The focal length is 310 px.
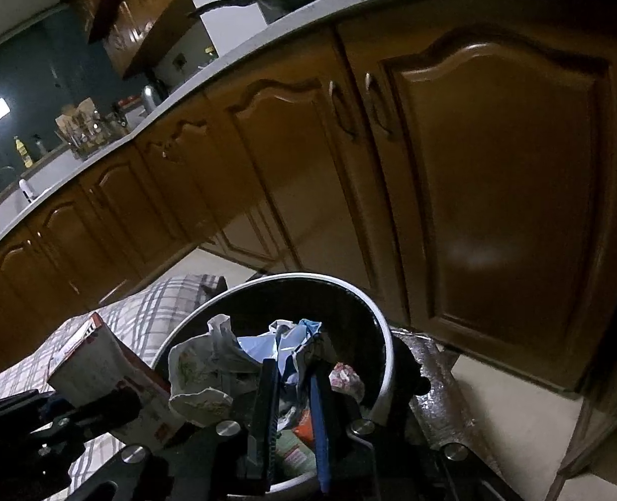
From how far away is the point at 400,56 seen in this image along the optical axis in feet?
1.277

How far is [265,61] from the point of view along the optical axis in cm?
54.6

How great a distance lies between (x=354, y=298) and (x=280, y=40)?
0.501 meters

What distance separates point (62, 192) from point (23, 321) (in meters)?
0.676

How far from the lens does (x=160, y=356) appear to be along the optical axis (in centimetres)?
23.8

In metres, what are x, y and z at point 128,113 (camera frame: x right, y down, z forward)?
(-1.059, -0.873, 1.541)

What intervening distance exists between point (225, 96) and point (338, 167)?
35.3 centimetres

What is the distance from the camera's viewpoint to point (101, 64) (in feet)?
4.928

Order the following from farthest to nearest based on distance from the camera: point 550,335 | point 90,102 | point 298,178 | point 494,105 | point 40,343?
point 90,102 > point 40,343 > point 298,178 > point 550,335 > point 494,105

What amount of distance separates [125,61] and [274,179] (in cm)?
156.9

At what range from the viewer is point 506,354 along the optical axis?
0.557m

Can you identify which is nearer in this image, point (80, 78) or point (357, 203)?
point (357, 203)

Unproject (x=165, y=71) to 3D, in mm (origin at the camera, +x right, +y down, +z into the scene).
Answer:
(-926, -1250, 1694)

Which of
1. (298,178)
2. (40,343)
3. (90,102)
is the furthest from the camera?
(90,102)

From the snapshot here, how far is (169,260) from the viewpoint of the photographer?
5.108 ft

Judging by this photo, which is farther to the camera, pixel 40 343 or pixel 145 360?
pixel 40 343

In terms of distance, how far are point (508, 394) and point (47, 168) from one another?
228.8 centimetres

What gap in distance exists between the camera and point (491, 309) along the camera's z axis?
1.766 ft

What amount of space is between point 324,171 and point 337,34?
0.298 m

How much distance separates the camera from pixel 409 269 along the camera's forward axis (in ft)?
2.128

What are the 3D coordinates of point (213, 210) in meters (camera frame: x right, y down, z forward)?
(-0.362, -0.159, 1.159)

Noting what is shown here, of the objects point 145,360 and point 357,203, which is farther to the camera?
point 357,203

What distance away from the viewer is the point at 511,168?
1.241 feet
